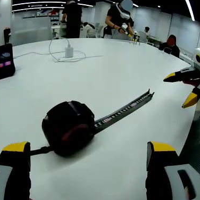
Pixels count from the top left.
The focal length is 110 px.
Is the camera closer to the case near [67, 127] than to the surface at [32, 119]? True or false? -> True
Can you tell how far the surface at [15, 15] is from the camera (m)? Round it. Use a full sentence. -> The distance between the lens and the surface at [15, 15] is 3.37 meters.
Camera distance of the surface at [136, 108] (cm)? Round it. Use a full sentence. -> Measured from the camera, the surface at [136, 108] is 30 centimeters away.
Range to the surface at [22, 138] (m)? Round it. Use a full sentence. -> The surface at [22, 138] lies at roughly 0.18 meters from the camera.
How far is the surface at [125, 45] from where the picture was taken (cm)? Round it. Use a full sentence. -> From where the picture was taken, the surface at [125, 45] is about 110 centimeters away.
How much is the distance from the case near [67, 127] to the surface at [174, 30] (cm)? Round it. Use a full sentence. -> The straight-line distance between the case near [67, 127] and the surface at [174, 30] is 666 centimeters.
